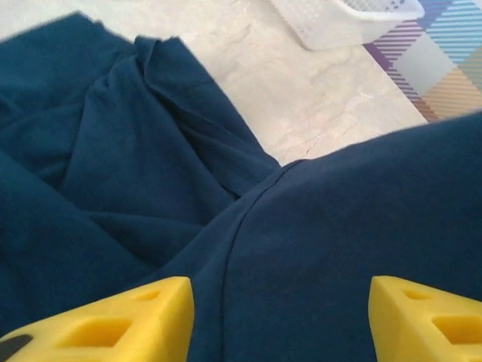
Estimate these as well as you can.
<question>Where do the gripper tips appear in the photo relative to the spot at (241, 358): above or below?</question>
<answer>In the photo, the gripper tips are above the spot at (241, 358).</answer>
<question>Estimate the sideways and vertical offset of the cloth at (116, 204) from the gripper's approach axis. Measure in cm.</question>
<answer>Move the gripper 12.4 cm to the left and 7.9 cm down.</answer>
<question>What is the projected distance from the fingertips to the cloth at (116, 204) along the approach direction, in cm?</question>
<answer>Around 16.5 cm to go.</answer>
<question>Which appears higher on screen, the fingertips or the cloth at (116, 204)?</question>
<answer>The cloth at (116, 204) is higher in the photo.</answer>
